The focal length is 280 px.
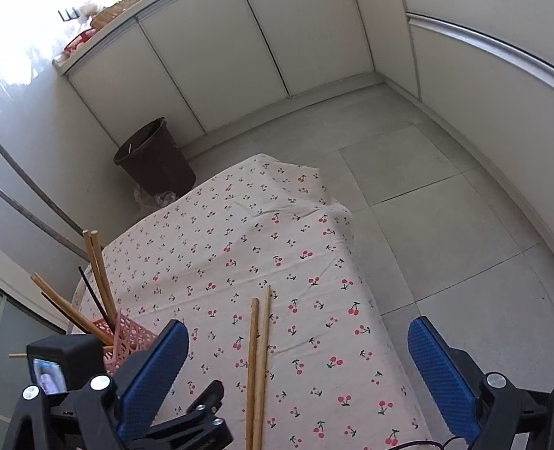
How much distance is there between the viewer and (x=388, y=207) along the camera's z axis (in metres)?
0.71

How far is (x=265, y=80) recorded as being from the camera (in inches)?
42.67

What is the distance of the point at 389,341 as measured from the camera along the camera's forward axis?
291 millimetres

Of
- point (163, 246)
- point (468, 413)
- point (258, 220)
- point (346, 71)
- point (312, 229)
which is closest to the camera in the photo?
point (468, 413)

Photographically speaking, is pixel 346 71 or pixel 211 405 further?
pixel 346 71

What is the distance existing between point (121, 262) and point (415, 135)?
3.085 ft

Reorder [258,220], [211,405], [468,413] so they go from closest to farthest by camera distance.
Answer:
[468,413] → [211,405] → [258,220]

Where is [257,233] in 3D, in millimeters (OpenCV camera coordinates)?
(-30, 13, 440)

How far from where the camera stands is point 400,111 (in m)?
0.97

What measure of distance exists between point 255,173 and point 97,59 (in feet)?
3.23

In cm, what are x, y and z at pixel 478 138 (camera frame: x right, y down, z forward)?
(51.4, -23.8, 58.0)

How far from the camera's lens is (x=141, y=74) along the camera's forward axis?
96.0cm

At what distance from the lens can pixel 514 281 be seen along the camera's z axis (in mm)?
445

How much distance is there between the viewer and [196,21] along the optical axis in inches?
33.57

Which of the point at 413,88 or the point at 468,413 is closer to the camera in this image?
the point at 468,413

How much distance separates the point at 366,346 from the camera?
27.4 cm

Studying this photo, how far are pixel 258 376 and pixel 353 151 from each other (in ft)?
2.61

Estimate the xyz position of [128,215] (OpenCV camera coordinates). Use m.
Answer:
(-0.637, -0.050, 1.099)

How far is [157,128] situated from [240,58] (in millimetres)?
446

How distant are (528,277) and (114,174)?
146.1 cm

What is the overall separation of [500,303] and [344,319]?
40.7 cm

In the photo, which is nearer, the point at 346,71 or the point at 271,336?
the point at 271,336

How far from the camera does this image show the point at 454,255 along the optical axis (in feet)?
1.81
